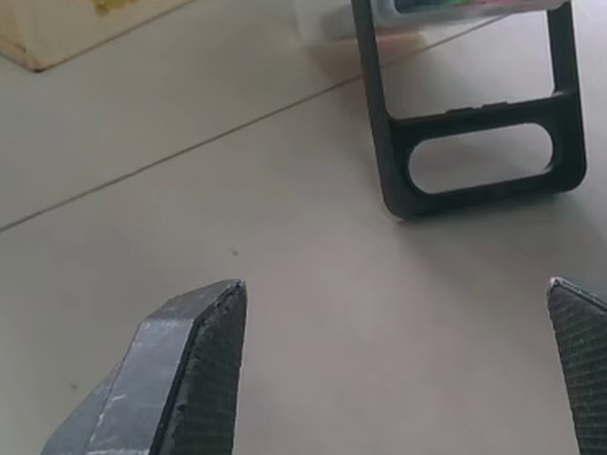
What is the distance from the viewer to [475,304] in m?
0.207

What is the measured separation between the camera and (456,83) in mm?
296

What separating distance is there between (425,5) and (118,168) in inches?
4.93

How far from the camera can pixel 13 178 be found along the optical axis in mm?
243

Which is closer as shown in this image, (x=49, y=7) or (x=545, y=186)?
(x=545, y=186)

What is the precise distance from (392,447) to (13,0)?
9.19 inches

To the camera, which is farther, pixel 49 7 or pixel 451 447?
pixel 49 7

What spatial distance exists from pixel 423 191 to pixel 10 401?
147 mm

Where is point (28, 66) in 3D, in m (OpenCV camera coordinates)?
(-0.120, -0.071, 0.295)

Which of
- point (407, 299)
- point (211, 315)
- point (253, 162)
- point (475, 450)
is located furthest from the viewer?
point (253, 162)

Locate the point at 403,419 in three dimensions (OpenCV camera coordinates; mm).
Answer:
(28, 54, 175)

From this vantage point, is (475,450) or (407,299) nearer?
(475,450)

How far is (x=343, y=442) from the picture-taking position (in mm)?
169

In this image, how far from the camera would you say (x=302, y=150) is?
26.0 cm

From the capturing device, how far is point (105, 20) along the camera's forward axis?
313 millimetres

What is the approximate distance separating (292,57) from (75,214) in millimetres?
131

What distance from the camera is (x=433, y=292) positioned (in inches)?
8.25

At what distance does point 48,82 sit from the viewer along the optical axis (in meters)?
0.288

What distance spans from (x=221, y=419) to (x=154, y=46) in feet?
0.857

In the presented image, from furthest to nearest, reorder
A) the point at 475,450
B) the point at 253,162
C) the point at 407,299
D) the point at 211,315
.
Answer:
the point at 253,162 → the point at 407,299 → the point at 475,450 → the point at 211,315

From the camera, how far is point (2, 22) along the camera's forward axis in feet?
0.948

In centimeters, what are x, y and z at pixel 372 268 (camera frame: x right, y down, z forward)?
(2.3, 1.4, 21.6)
